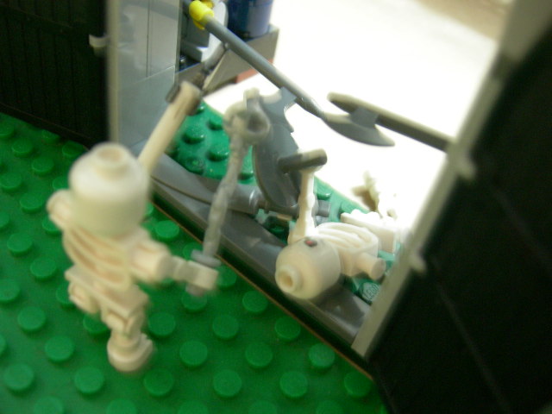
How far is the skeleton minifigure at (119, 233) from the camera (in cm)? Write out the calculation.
Opposite edges: (186, 82), (124, 372)
Real size ≈ 4.7 cm
Apparent size = √((186 - 124)² + (372 - 82)²) = 297 px
Focal length ≈ 570 px
Depth = focal length · real size / apparent size = 570 · 4.7 / 297 = 9.0 cm
